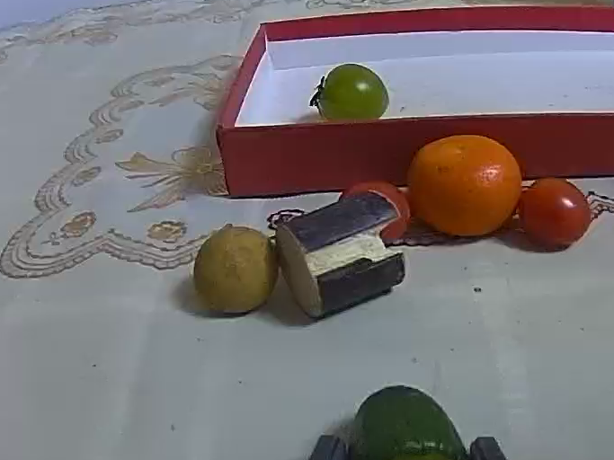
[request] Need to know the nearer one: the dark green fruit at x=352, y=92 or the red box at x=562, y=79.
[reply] dark green fruit
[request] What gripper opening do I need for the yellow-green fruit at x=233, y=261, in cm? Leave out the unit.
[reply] 2.8
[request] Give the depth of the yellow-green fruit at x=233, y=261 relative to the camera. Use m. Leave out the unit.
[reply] 0.215
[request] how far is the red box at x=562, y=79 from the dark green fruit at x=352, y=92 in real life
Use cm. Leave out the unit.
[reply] 15.1
